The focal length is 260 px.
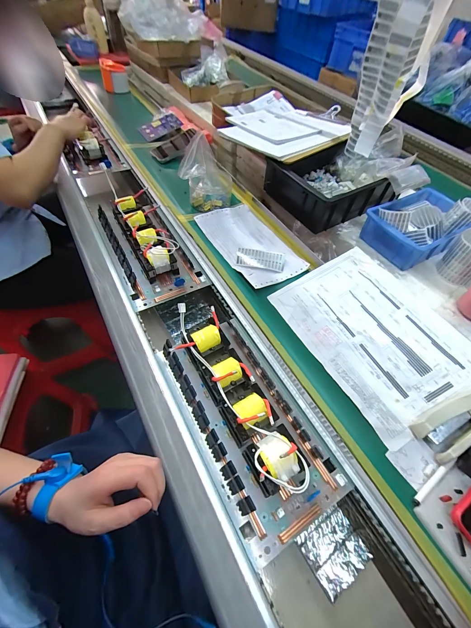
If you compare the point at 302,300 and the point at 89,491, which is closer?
the point at 89,491

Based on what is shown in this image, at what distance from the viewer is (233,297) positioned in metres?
0.470

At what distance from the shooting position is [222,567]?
266mm

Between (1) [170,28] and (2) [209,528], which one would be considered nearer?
(2) [209,528]

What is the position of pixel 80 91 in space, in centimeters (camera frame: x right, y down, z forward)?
(-65.8, -94.4, 111.3)

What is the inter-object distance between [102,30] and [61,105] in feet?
2.573

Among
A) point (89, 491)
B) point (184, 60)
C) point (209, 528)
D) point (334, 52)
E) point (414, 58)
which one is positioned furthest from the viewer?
point (334, 52)

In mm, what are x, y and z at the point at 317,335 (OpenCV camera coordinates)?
(136, 36, 432)

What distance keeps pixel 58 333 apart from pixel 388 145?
4.819 ft

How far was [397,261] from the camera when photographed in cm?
49.1

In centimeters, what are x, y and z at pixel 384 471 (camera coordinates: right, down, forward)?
(18.7, 19.7, 32.8)

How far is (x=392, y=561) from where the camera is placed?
12.09 inches

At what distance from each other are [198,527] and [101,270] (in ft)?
1.409

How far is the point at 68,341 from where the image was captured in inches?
51.09

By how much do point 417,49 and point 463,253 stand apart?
0.310 meters

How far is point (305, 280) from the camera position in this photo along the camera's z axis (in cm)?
48.2

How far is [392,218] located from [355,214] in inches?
5.62

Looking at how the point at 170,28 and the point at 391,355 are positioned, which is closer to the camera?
the point at 391,355

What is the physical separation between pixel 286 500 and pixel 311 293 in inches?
12.19

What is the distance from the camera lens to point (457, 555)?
0.275m

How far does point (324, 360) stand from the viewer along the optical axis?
412 mm

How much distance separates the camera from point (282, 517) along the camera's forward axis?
0.300 meters

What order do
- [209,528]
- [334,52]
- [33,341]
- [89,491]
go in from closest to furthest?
[89,491] → [209,528] → [33,341] → [334,52]
